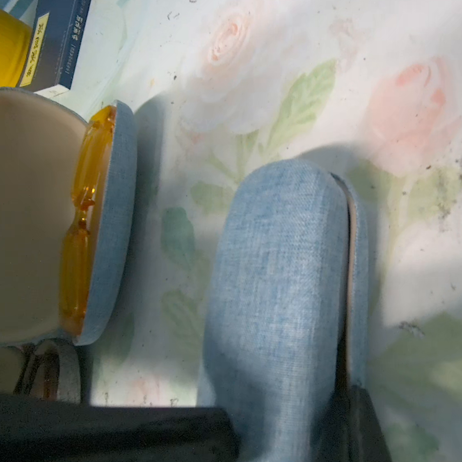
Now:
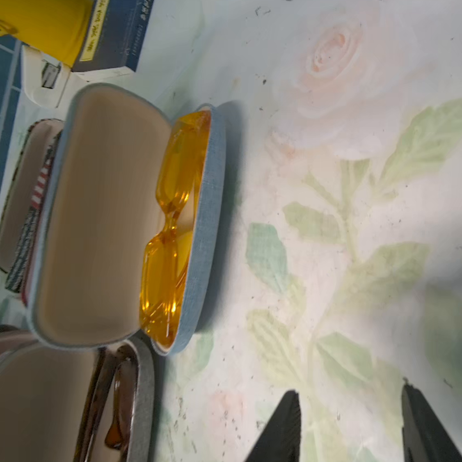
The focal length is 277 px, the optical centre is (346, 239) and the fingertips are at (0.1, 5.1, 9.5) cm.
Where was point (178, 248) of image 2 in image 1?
[89, 238]
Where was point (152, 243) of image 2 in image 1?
[66, 239]
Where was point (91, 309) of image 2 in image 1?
[4, 308]
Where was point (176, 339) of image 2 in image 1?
[85, 325]
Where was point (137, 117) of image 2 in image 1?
[47, 118]
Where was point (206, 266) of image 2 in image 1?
[117, 253]
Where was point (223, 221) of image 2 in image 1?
[140, 211]
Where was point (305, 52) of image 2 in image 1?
[207, 45]
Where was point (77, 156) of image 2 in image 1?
out of view
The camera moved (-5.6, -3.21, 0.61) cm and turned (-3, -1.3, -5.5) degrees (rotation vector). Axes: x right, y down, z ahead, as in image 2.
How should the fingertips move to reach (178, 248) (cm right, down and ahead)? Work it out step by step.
Same point in image 1: (89, 238)
Lens distortion: small
Without the rotation = (89, 238) rotated by (3, 1.3, 5.5) degrees = (101, 200)
Shift in x = 101 − 178 = -77 px
Pixels from centre = 101 − 346 = -245 px
Depth = (focal length × move right − pixels from centre × move ahead) ÷ shift = (277 × (-5.6) − (-245) × 0.61) ÷ (-77) = (-1551.2 − (-149.45)) ÷ (-77) = -1401.75 ÷ (-77) = 18.2 cm
Right of the camera = (x − centre x) × depth ÷ focal length = (178 − 346) × 18.2 ÷ 277 = -11.0 cm
Down from the camera = (y − centre y) × depth ÷ focal length = (248 − 239) × 18.2 ÷ 277 = 0.6 cm
Offset = (right, down, depth) − fingertips = (-11.0, 0.6, 18.2) − (0.1, 5.1, 9.5) = (-11.1, -4.5, 8.7) cm
Is that point where the fingertips would close? no
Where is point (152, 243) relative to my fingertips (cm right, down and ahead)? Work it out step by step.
Same point in image 1: (66, 239)
Lens distortion: small
Without the rotation = (66, 239) rotated by (3, 1.3, 5.5) degrees = (79, 199)
Shift in x = 79 − 152 = -73 px
Pixels from centre = 79 − 346 = -267 px
Depth = (focal length × move right − pixels from centre × move ahead) ÷ shift = (277 × (-5.6) − (-267) × 0.61) ÷ (-73) = (-1551.2 − (-162.87)) ÷ (-73) = -1388.33 ÷ (-73) = 19.0 cm
Right of the camera = (x − centre x) × depth ÷ focal length = (152 − 346) × 19.0 ÷ 277 = -13.3 cm
Down from the camera = (y − centre y) × depth ÷ focal length = (243 − 239) × 19.0 ÷ 277 = 0.3 cm
Offset = (right, down, depth) − fingertips = (-13.3, 0.3, 19.0) − (0.1, 5.1, 9.5) = (-13.4, -4.8, 9.5) cm
Is that point where the fingertips would close? no
